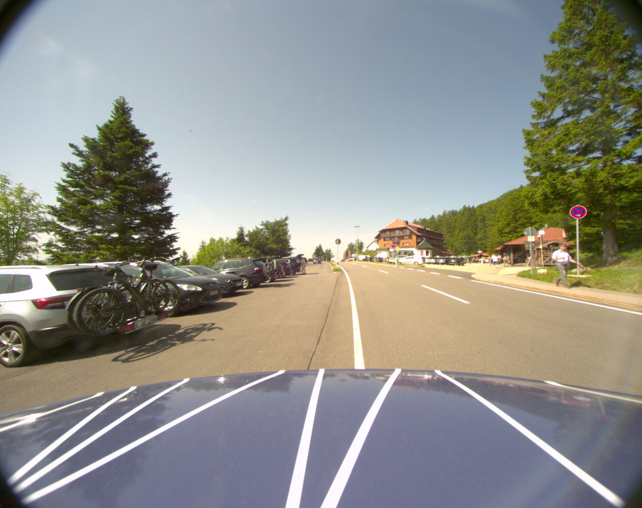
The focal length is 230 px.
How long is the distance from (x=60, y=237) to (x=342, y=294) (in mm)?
13734

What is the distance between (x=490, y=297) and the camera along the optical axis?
854cm

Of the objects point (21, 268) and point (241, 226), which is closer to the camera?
point (21, 268)

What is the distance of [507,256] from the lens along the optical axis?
136 feet

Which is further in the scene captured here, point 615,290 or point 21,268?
point 615,290

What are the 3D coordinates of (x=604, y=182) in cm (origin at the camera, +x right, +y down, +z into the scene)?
(1534, -398, 1224)

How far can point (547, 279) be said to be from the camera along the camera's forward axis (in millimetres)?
11439

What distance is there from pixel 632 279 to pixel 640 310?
184 inches

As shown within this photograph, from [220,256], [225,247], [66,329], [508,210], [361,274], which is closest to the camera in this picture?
[66,329]

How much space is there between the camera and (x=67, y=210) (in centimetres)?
1155

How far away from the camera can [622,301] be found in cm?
711

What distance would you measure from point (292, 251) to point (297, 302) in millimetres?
43949

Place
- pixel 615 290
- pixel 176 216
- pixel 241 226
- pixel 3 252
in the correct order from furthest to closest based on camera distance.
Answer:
pixel 241 226, pixel 176 216, pixel 615 290, pixel 3 252

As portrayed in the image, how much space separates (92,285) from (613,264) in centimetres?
2343

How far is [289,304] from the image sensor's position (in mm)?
7879

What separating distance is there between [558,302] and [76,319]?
12151 millimetres

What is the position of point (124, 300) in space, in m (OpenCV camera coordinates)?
(-3.47, 0.77, 3.97)

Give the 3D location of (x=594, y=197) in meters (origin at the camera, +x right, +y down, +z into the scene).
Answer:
(15.40, -3.32, 12.78)

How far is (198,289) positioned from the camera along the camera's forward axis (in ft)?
21.3

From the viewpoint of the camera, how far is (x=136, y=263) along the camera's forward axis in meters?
13.0

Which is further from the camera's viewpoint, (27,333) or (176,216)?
(176,216)

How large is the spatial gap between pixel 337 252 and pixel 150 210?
15.4 meters

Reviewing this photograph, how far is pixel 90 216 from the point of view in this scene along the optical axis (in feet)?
37.6
